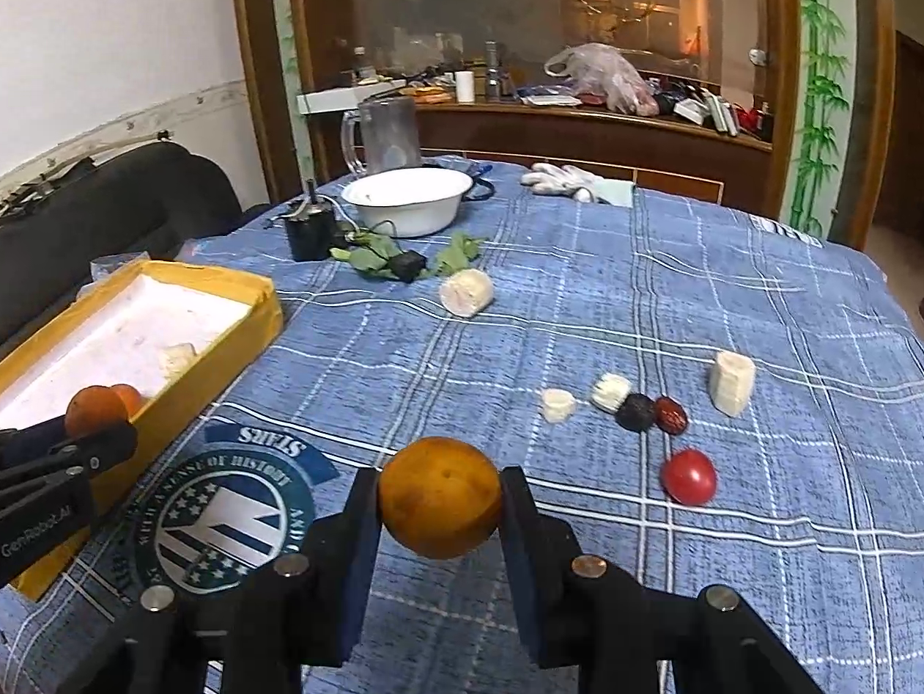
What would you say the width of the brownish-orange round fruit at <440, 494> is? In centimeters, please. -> 2.9 centimeters.
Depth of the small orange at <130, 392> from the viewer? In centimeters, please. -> 25.7 centimeters.
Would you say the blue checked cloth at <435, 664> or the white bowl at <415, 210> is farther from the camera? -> The white bowl.
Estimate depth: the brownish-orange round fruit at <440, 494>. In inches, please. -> 3.9 inches.
